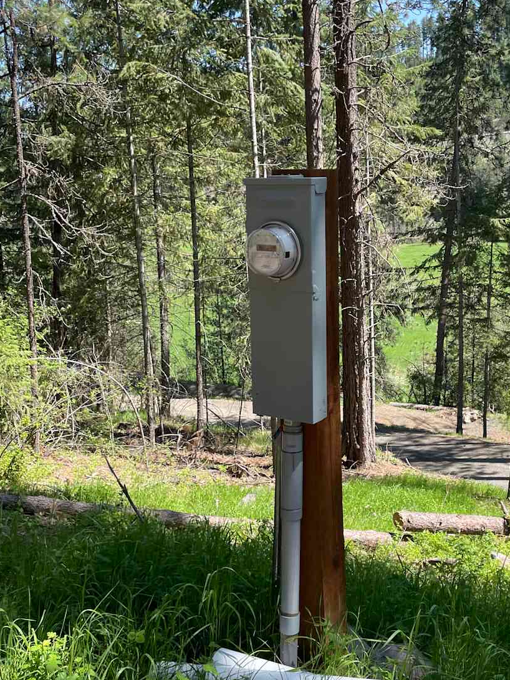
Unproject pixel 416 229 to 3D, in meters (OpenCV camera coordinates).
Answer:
(6.30, -4.27, 27.26)

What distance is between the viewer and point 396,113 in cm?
1576

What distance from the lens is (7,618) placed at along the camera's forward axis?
2741 millimetres

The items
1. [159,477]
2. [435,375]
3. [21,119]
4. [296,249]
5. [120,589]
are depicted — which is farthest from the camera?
[435,375]

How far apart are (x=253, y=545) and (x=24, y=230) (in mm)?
10745

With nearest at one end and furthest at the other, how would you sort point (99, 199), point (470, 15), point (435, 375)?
1. point (99, 199)
2. point (470, 15)
3. point (435, 375)

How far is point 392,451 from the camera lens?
18.3 meters

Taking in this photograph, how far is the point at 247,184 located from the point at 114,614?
170cm

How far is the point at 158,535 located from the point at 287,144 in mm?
14933

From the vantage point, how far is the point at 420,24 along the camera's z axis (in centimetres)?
2738

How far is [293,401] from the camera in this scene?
2599 mm

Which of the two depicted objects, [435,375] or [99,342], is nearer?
[99,342]

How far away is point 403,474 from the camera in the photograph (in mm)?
12447

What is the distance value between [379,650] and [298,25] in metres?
17.2

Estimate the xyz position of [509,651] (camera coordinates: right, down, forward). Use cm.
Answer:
(113, 139, 300)

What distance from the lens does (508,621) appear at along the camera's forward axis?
3474mm

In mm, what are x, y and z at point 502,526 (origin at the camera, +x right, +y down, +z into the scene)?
(2865, 2156, 7859)

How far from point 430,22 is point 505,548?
26608 millimetres

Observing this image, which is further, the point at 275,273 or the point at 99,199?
the point at 99,199

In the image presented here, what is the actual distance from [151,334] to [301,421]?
20.8m

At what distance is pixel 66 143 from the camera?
17.0 m

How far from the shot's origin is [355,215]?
1121cm
